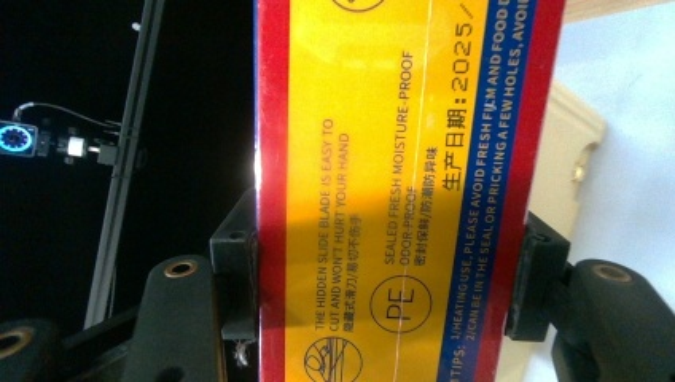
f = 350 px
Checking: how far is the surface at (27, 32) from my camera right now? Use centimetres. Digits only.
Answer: 74.1
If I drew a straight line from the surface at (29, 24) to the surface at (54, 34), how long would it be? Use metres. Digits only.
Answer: 0.043
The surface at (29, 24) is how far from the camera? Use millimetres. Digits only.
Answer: 742
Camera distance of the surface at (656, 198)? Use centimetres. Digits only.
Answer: 23.8
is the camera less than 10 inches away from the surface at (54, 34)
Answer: Nope.
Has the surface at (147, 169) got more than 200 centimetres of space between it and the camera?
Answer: Nope.
